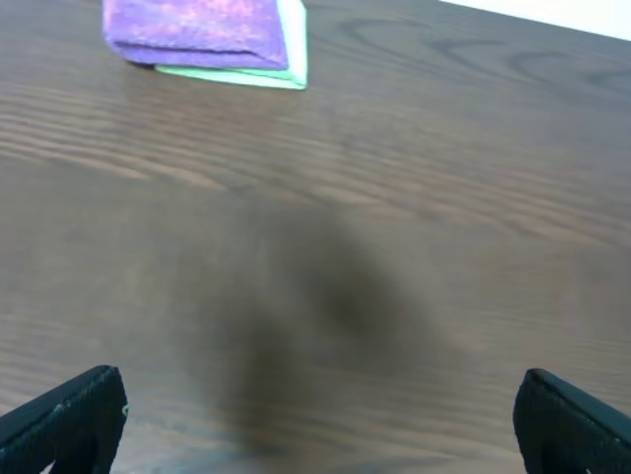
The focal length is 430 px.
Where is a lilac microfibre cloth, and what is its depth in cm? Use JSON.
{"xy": [203, 33], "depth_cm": 35.2}
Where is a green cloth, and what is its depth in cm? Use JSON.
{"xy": [288, 79], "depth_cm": 40.0}
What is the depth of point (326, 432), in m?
0.263
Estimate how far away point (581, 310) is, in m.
0.341
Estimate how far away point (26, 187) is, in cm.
31.2
